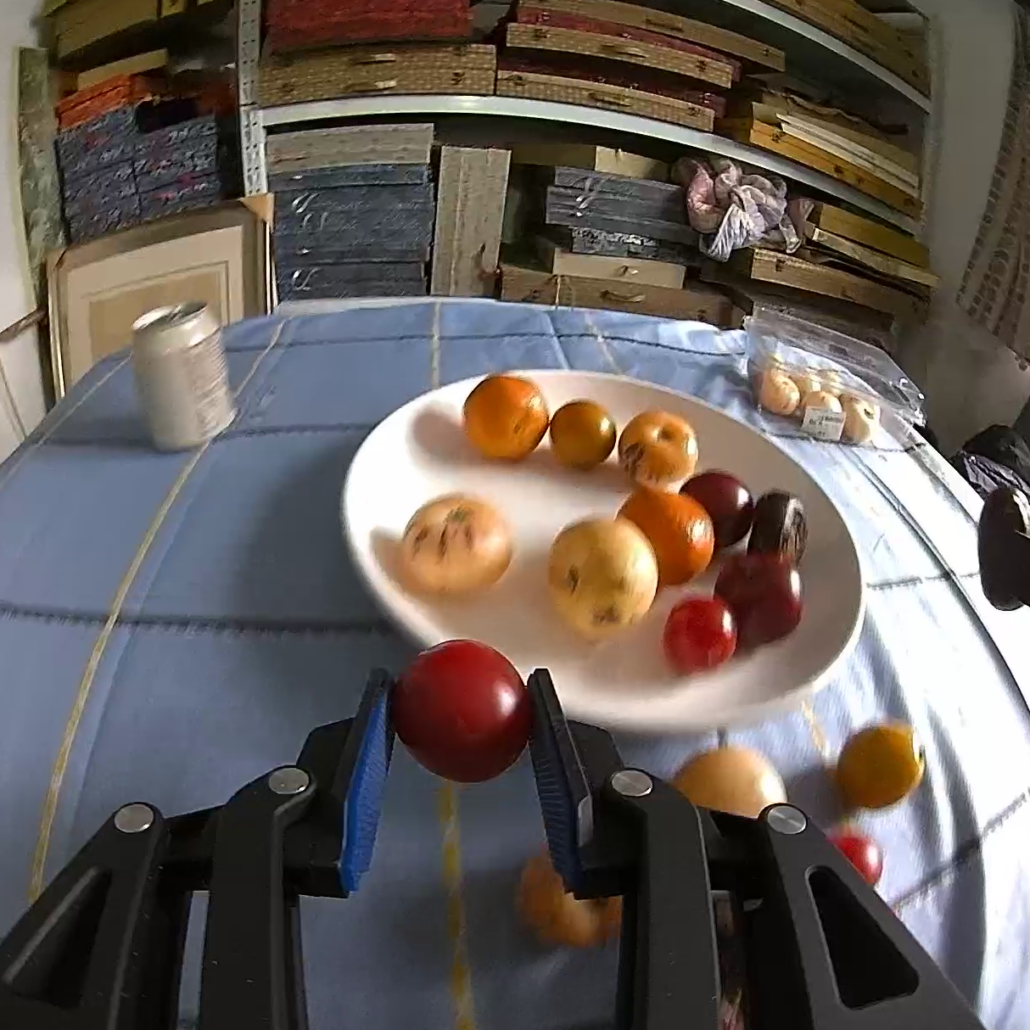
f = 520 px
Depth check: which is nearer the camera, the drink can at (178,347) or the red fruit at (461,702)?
the red fruit
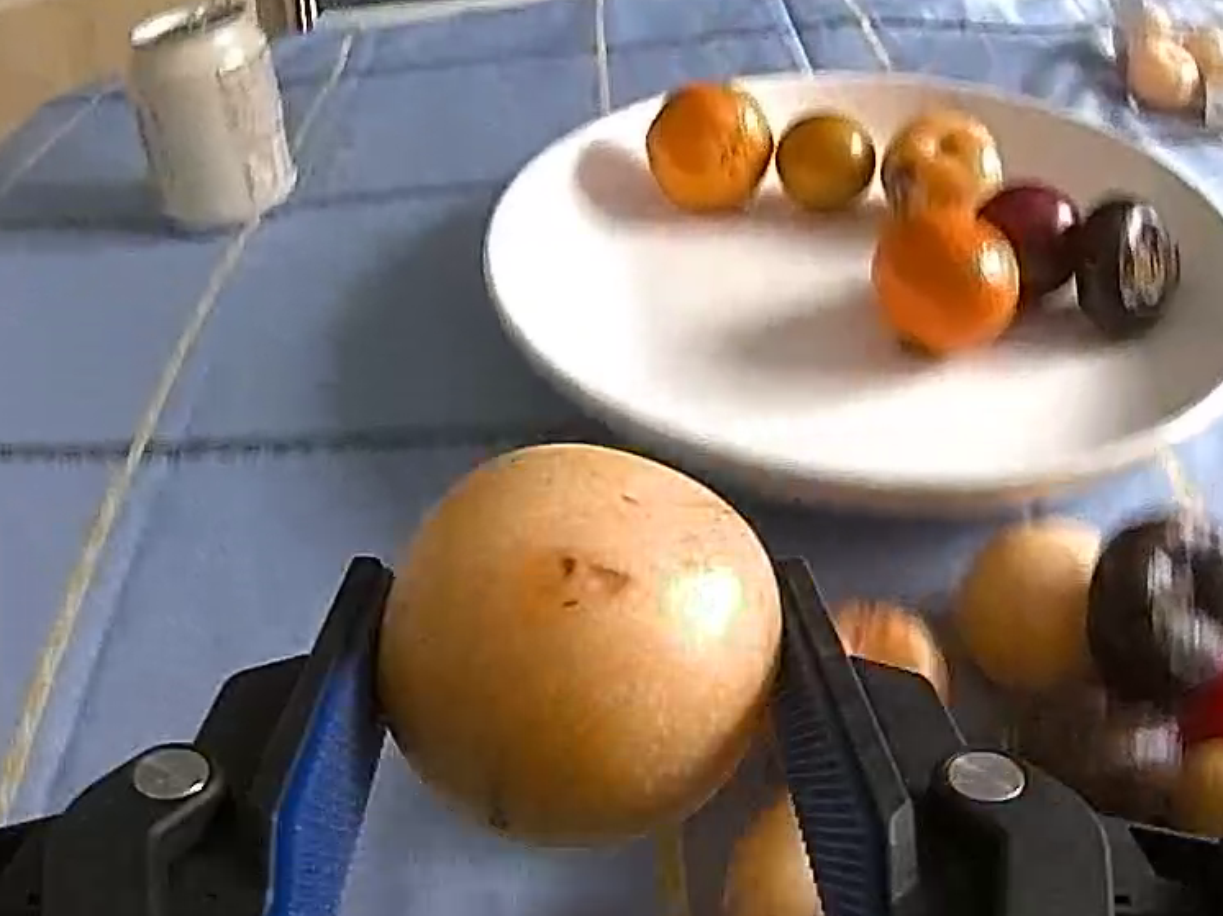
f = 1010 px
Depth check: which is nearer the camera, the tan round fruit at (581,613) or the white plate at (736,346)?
the tan round fruit
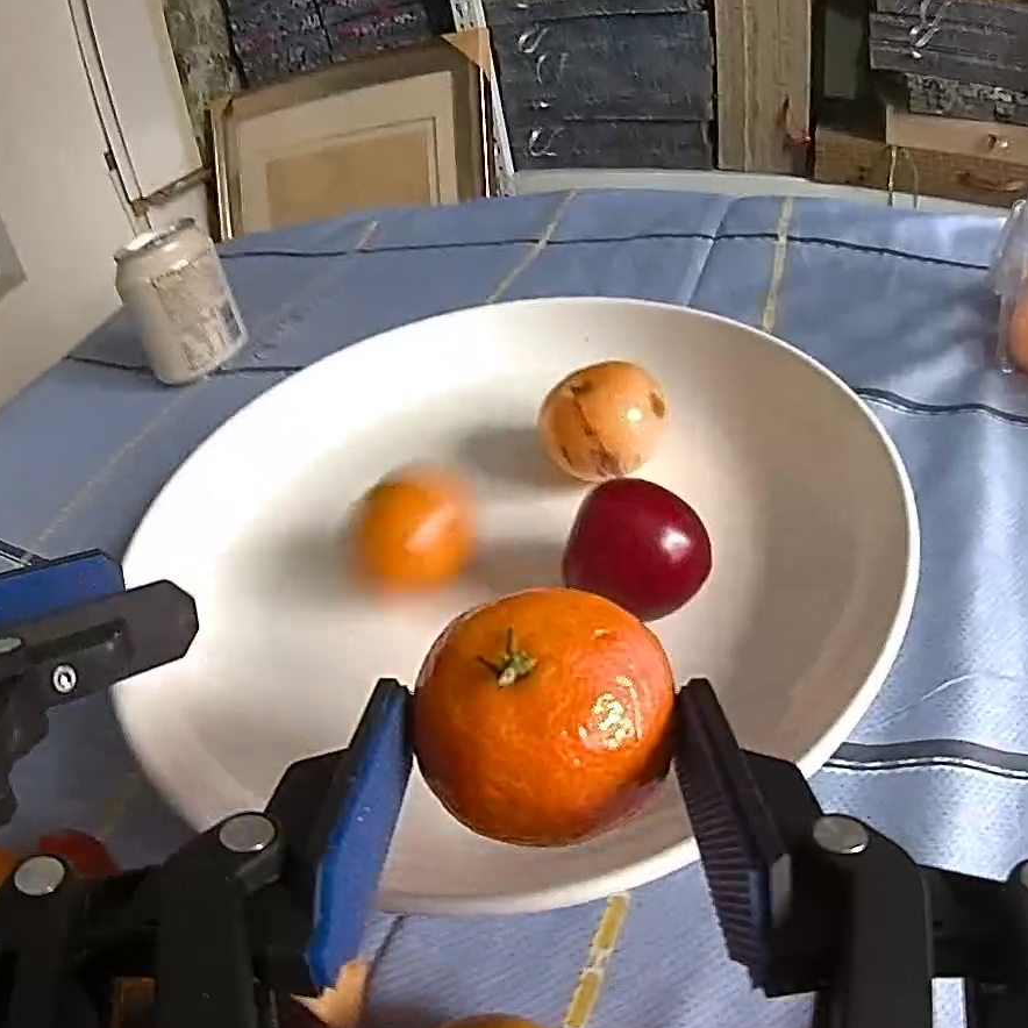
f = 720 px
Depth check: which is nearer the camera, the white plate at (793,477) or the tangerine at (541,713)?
the tangerine
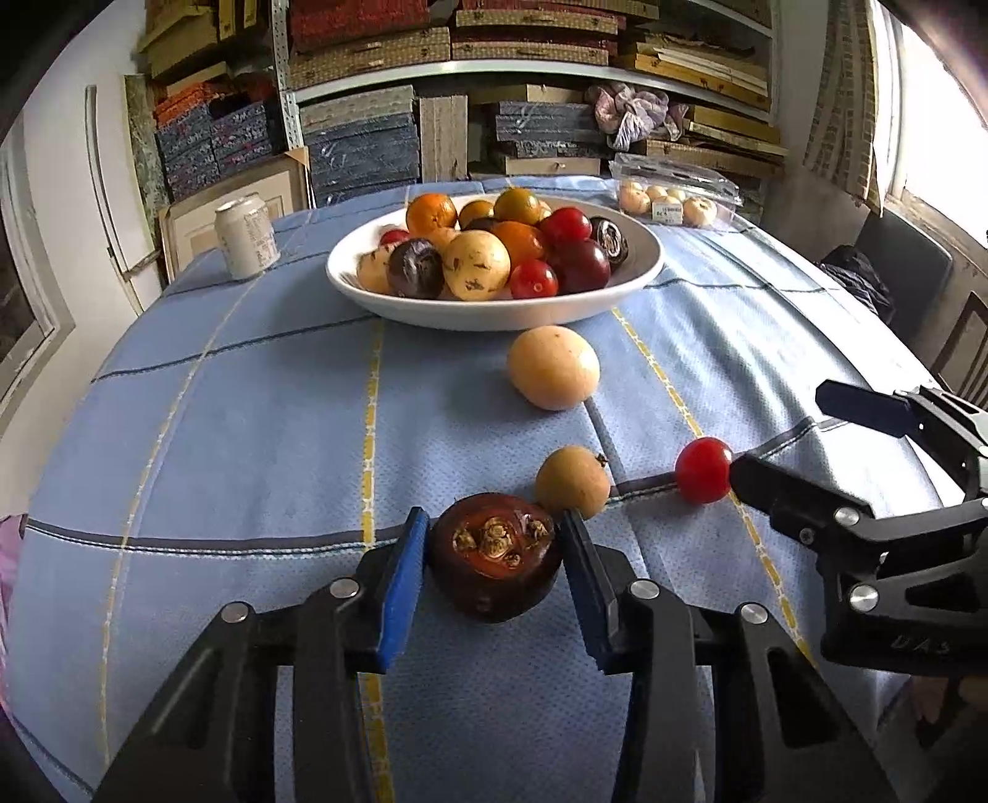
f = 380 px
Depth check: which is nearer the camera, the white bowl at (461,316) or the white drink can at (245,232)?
the white bowl
